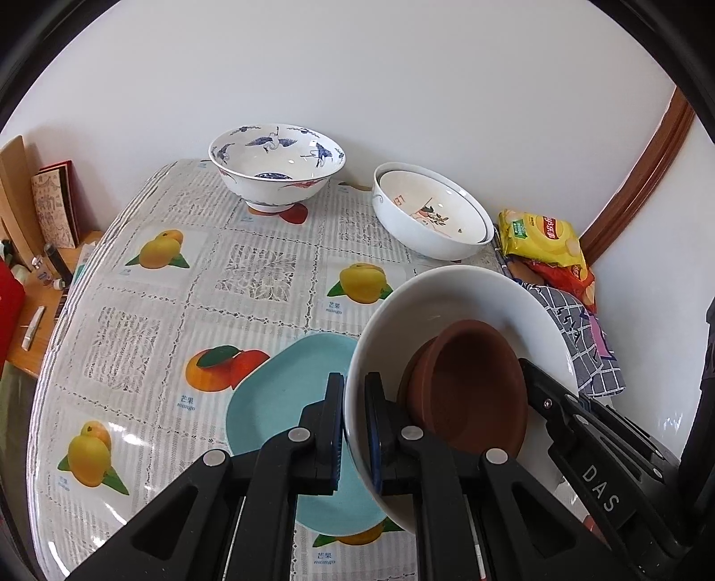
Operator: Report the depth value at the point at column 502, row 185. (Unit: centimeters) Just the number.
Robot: 44.8
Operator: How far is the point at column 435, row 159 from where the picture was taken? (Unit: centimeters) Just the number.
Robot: 41.6
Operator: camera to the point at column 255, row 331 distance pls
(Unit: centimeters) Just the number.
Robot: 24.6
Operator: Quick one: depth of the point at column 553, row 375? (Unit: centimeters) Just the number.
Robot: 11.7
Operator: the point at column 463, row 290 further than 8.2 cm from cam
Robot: Yep
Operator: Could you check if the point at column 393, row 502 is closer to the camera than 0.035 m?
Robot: Nope
